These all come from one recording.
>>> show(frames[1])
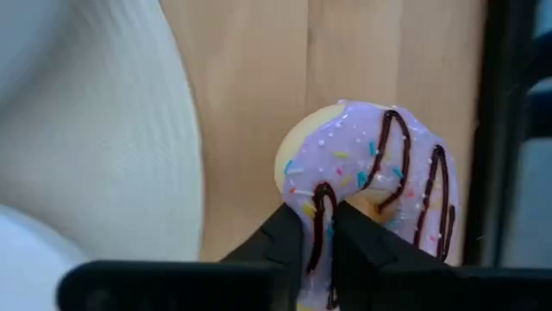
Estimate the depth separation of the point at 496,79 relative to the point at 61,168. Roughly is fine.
3 centimeters
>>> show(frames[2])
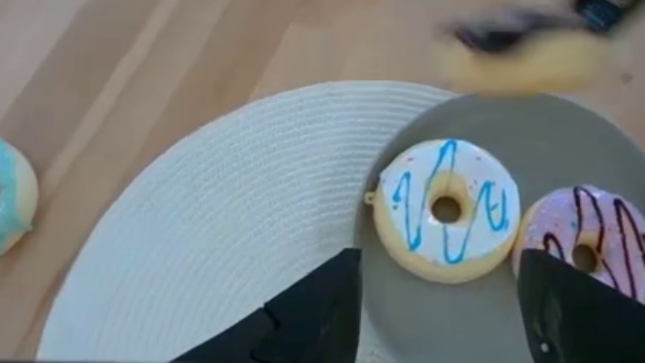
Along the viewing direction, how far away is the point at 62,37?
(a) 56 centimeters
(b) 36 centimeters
b
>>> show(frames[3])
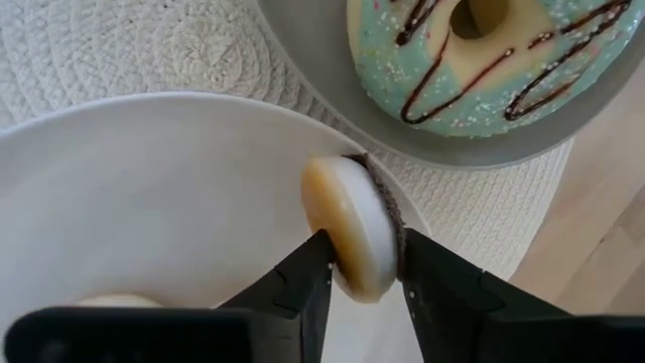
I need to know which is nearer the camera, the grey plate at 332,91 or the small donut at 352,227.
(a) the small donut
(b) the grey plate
a
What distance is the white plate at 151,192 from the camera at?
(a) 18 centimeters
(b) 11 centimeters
b
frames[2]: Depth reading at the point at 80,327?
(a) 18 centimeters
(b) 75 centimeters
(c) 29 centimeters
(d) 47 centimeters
c
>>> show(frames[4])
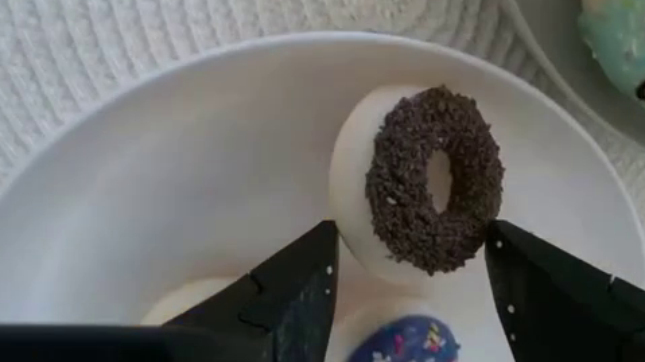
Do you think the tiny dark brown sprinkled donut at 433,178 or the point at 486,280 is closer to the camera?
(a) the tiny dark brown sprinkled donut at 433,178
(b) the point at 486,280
a
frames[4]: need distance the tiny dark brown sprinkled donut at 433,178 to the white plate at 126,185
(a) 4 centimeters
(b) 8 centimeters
b
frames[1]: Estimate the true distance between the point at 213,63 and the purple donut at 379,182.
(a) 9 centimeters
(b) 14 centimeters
a
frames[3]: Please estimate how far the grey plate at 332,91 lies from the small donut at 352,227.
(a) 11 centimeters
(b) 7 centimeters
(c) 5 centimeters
c
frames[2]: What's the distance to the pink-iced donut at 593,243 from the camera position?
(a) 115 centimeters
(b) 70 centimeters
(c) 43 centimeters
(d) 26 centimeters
d
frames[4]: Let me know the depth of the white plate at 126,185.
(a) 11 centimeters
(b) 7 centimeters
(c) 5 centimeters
a
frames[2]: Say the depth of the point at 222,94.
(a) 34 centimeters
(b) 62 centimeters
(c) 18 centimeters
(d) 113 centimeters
a
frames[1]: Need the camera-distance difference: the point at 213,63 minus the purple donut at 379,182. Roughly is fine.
3 centimeters
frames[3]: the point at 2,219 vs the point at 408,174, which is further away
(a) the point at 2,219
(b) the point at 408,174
b
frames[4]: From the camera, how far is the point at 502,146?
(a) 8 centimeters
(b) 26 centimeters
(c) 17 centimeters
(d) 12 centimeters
d
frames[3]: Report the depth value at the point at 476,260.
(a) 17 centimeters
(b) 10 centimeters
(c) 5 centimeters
a
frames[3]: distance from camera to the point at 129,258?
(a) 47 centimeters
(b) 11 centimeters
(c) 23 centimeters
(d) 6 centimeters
b
